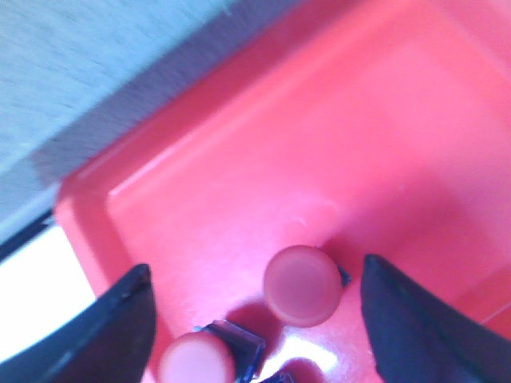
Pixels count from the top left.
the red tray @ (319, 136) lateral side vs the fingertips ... Right.
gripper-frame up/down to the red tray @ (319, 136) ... 0.5 centimeters up.
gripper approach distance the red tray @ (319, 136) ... 17.2 centimeters.
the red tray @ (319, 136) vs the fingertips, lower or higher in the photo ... Higher.
